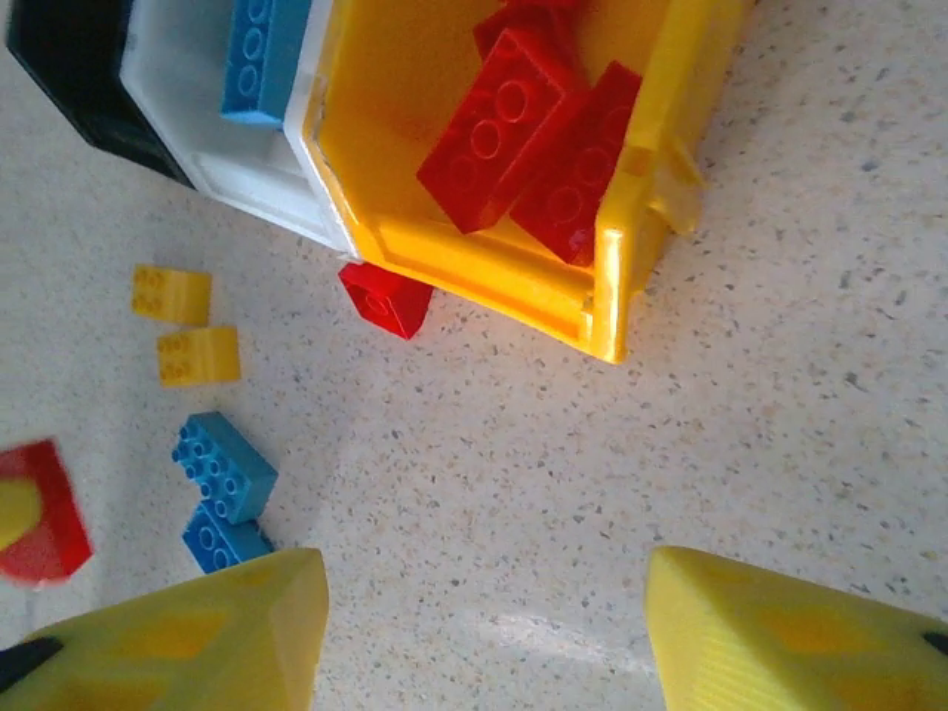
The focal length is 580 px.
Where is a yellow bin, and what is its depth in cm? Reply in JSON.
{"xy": [385, 165], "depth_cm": 22.1}
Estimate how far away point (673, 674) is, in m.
0.083
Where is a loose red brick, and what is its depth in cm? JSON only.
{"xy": [385, 299], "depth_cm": 25.7}
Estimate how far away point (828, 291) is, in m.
0.189
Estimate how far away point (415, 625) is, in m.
0.279
